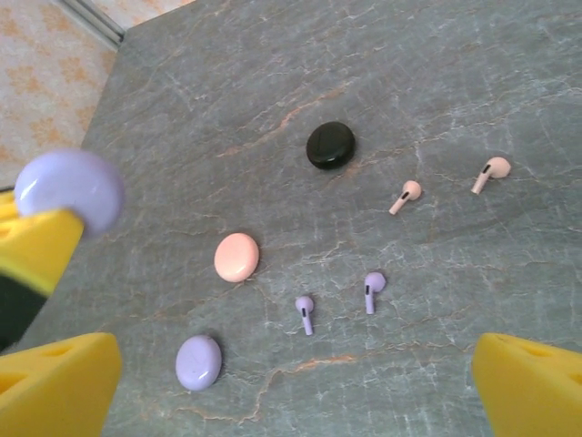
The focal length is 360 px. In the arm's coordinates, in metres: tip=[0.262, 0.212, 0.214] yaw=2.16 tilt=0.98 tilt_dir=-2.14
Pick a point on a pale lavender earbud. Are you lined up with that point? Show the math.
Pale lavender earbud: at (375, 282)
Going straight down, the gripper lands at: (439, 362)
Offset right in the picture ≈ -0.038 m
Offset up in the picture ≈ 0.059 m
Picture right, in the arm's axes = (cos(yaw), sin(yaw)) = (cos(2.16), sin(2.16)) = (-0.556, 0.831)
Picture up, in the arm's axes = (-sin(yaw), cos(yaw)) = (-0.831, -0.556)
Move = offset right × picture right + offset up × picture up = -0.038 × (-0.556, 0.831) + 0.059 × (-0.831, -0.556) = (-0.028, -0.064) m
Goal = tip + move = (0.262, 0.212) + (-0.028, -0.064) = (0.234, 0.148) m
Distance to move = √((-0.028)² + (-0.064)²) = 0.070 m
Lined up (within 0.02 m)? 0.070 ≥ 0.02, so no
